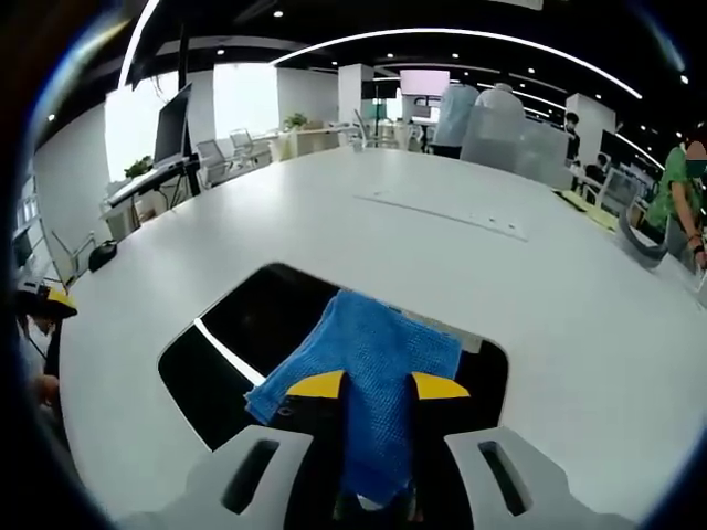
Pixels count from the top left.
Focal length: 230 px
For the spot at pixel column 280, row 430 and the spot at pixel column 261, row 155, whose distance to the camera is larger? Answer in a sentence.
=> Of the spot at pixel column 280, row 430 and the spot at pixel column 261, row 155, the camera is farther from the spot at pixel column 261, row 155.
distance camera the spot at pixel column 319, row 99
(Unit: cm) No need to be exact. Answer in a sentence.
=> Relative to the camera, the spot at pixel column 319, row 99 sits at a depth of 520 centimetres.
Which object lies further away from the lens, the spot at pixel column 465, row 340 or the spot at pixel column 218, row 222? Answer in a sentence.
=> Of the two, the spot at pixel column 465, row 340 and the spot at pixel column 218, row 222, the farther is the spot at pixel column 218, row 222.
What is the depth value of the spot at pixel column 384, row 445? (Unit: cm) No need to be exact. Answer in a sentence.
=> Along the camera's viewing axis, the spot at pixel column 384, row 445 is 9 centimetres out.
Need depth of the spot at pixel column 533, row 210 from the camera. (Unit: cm) No need to be exact. Answer in a sentence.
=> The spot at pixel column 533, row 210 is at a depth of 40 centimetres.
